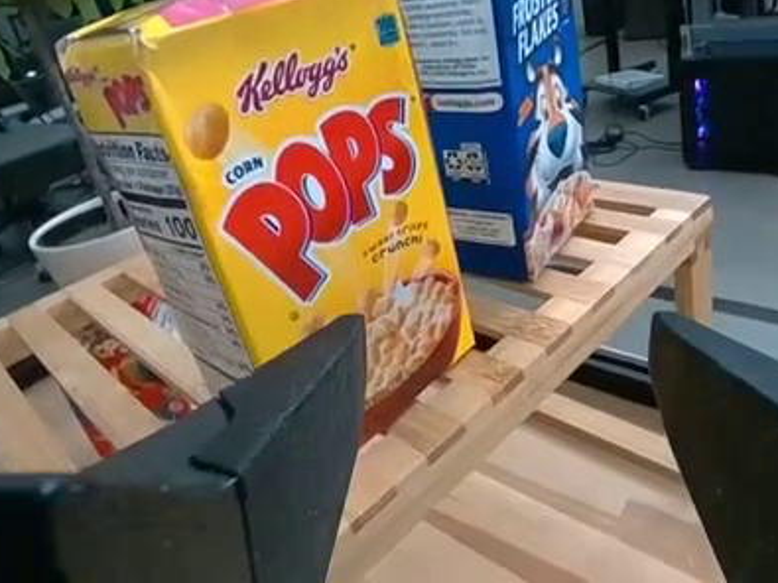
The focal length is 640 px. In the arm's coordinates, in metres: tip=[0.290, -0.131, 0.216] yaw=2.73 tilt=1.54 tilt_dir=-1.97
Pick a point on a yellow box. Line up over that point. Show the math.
Yellow box: at (276, 192)
Where the gripper would land: (565, 579)
Error right in the image ≈ -0.050 m
Error up in the image ≈ 0.050 m
Image right, in the arm's axes = (cos(yaw), sin(yaw)) = (cos(2.73), sin(2.73)) = (-0.916, 0.400)
Image up, in the arm's axes = (-sin(yaw), cos(yaw)) = (-0.400, -0.916)
Move = error right * image right + error up * image up = -0.050 * (-0.916, 0.400) + 0.050 * (-0.400, -0.916) = (0.026, -0.066) m
Goal = tip + move = (0.290, -0.131) + (0.026, -0.066) = (0.316, -0.197) m
Length of the move = sqrt(0.026^2 + (-0.066)^2) = 0.071 m
Lined up already (within 0.02 m)? 0.071 >= 0.02, so no
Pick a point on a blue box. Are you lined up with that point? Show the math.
Blue box: at (493, 71)
Where the gripper would land: (565, 579)
Error right in the image ≈ 0.007 m, ignoring height (the point only appears left of the landing spot because of the viewpoint)
Error up in the image ≈ 0.118 m
Image right, in the arm's axes = (cos(yaw), sin(yaw)) = (cos(2.73), sin(2.73)) = (-0.916, 0.400)
Image up, in the arm's axes = (-sin(yaw), cos(yaw)) = (-0.400, -0.916)
Move = error right * image right + error up * image up = 0.007 * (-0.916, 0.400) + 0.118 * (-0.400, -0.916) = (-0.054, -0.105) m
Goal = tip + move = (0.290, -0.131) + (-0.054, -0.105) = (0.236, -0.236) m
Length of the move = sqrt((-0.054)^2 + (-0.105)^2) = 0.118 m
Lined up (within 0.02 m)? 0.118 >= 0.02, so no
